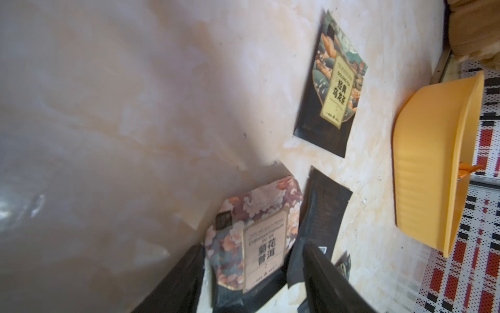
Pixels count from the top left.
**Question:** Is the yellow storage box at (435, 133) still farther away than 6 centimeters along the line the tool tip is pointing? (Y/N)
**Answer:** Y

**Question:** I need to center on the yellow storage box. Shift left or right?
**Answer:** Relative to my fingers, the yellow storage box is on my right.

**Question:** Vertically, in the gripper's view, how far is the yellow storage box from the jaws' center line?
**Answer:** Aligning the fingers with the yellow storage box, as seen in the wrist camera, takes a vertical move of 1.8 centimeters up.

